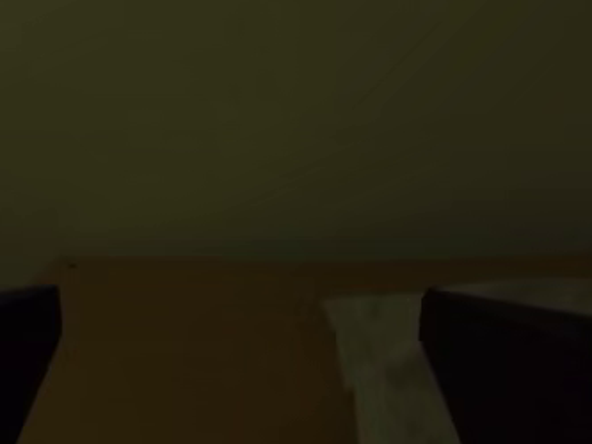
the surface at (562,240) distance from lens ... 0.60m.
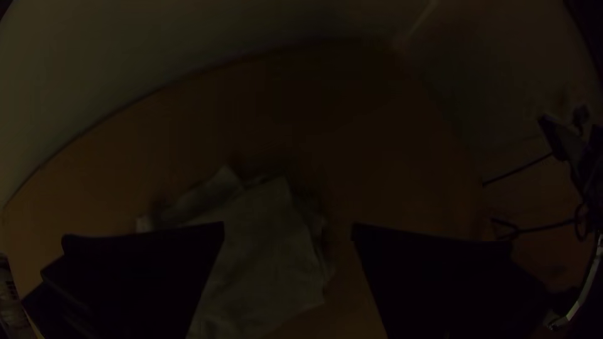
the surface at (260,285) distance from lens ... 0.26m.
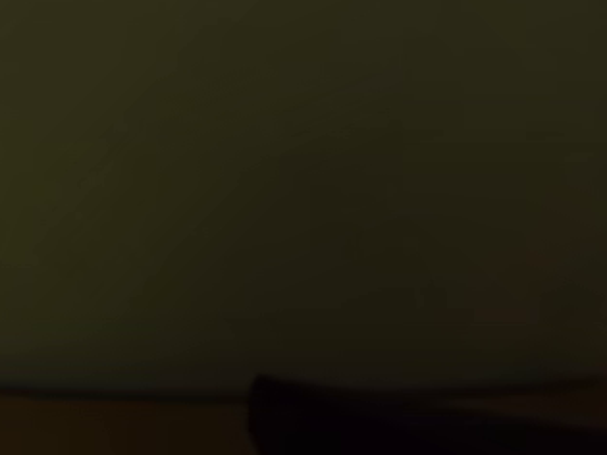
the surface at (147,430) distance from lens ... 0.57m.
